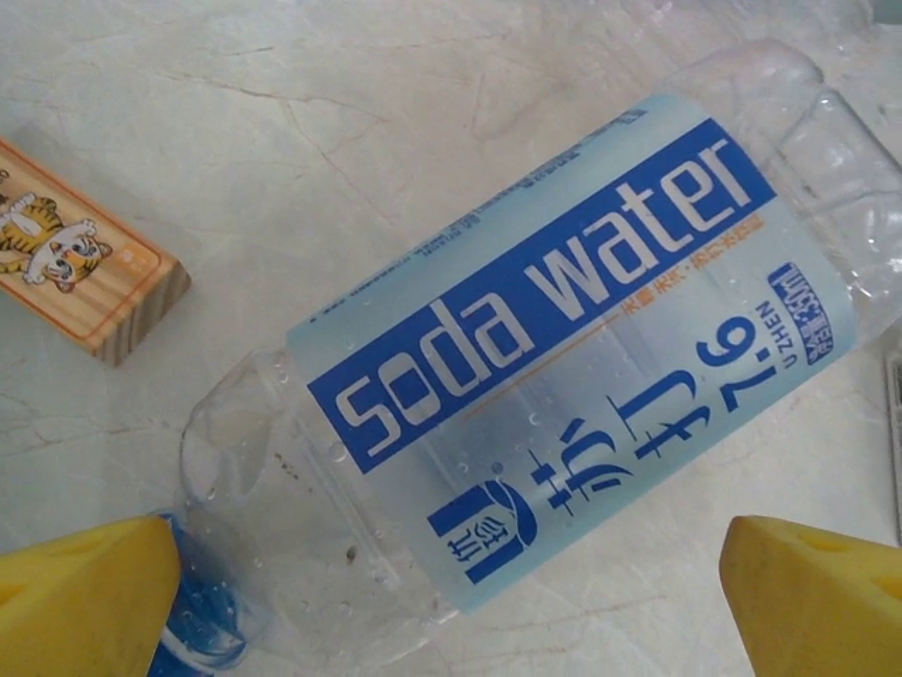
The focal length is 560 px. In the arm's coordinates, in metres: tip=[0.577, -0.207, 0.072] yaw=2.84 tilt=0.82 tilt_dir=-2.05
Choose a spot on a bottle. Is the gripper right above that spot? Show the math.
Bottle: pixel (386, 466)
Going straight down, the gripper lands at: (447, 549)
Offset right in the image ≈ -0.012 m
Offset up in the image ≈ 0.012 m
Image right, in the arm's axes = (cos(yaw), sin(yaw)) = (cos(2.84), sin(2.84)) = (-0.955, 0.297)
Image up, in the arm's axes = (-sin(yaw), cos(yaw)) = (-0.297, -0.955)
Move = offset right * image right + offset up * image up = -0.012 * (-0.955, 0.297) + 0.012 * (-0.297, -0.955) = (0.008, -0.015) m
New position = tip + move = (0.577, -0.207) + (0.008, -0.015) = (0.585, -0.222) m
Distance to move = sqrt(0.008^2 + (-0.015)^2) = 0.017 m
Lined up (within 0.02 m)? 0.017 < 0.02, so yes
